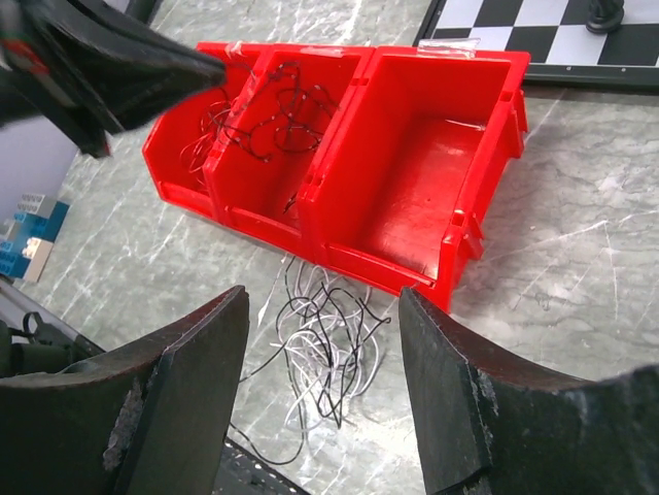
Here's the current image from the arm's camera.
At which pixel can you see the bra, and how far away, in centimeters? I don't see the bra anywhere in the frame.
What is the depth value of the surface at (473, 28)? roughly 36 cm
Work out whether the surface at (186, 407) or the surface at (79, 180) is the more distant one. the surface at (79, 180)
